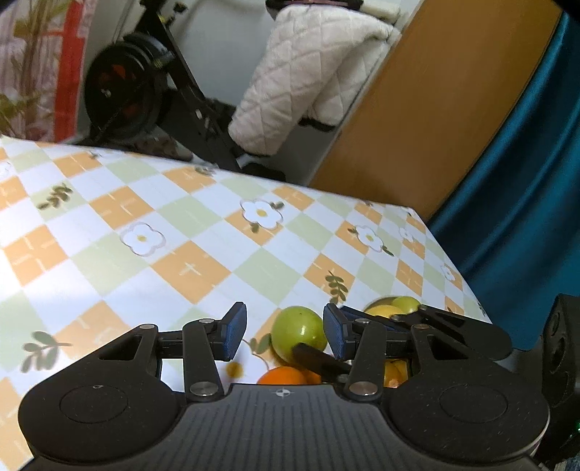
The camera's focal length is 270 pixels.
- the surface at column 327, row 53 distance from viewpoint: 0.543 metres
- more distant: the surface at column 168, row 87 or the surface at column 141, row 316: The surface at column 168, row 87
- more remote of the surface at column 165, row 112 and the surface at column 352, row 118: The surface at column 165, row 112
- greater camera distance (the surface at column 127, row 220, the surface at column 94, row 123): The surface at column 94, row 123
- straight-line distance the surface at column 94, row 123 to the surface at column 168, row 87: 0.421 metres
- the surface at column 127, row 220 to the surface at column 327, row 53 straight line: 0.601 metres
